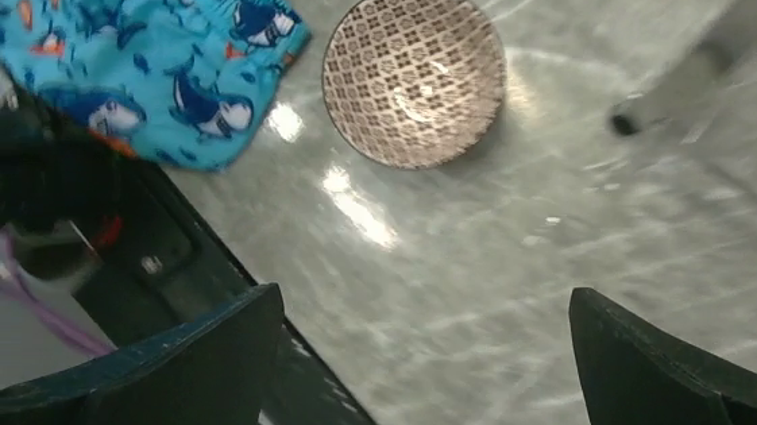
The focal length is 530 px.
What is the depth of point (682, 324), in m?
0.384
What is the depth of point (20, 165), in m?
0.316
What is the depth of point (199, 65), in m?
0.399
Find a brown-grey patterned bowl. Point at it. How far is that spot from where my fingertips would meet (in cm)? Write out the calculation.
Where the fingertips would meet: pixel (423, 299), depth ≈ 14.9 cm
Brown-grey patterned bowl: pixel (414, 64), depth ≈ 38.4 cm
Forward = object depth - fingertip depth = 38.4 - 14.9 = 23.5 cm
Right of the fingertips ≈ -1.5 cm
Down from the fingertips ≈ -14.1 cm
Distance = √(forward² + right² + down²) = √(23.5² + (-1.5)² + (-14.1)²) = 27.4 cm
